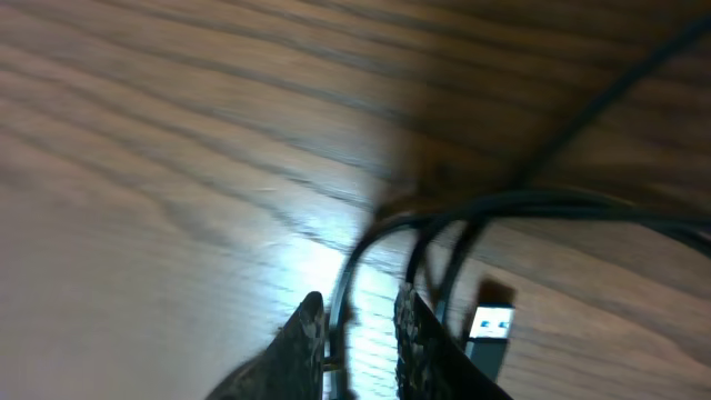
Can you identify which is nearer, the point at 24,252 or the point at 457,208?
the point at 457,208

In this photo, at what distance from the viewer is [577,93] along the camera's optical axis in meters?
0.097

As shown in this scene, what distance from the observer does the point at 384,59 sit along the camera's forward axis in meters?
0.104

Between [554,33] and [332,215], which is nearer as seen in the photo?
[554,33]

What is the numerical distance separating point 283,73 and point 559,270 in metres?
0.105

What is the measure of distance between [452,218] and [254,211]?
6.7 cm

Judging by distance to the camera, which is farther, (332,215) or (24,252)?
(24,252)

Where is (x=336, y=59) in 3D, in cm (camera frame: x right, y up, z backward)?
(-0.5, 4.1, -10.7)

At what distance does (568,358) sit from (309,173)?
10.5cm

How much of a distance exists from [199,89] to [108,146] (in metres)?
0.045

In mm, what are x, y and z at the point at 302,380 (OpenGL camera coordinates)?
(-11, -39, -77)

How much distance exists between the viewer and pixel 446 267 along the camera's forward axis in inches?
4.63

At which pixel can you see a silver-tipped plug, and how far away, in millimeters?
(489,322), 116 millimeters

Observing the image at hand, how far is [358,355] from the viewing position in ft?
0.439

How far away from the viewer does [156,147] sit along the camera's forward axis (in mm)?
128

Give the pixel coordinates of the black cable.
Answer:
[521, 202]

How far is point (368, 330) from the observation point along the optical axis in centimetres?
13.0

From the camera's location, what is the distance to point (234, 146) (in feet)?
0.398

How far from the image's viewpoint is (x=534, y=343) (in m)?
0.119
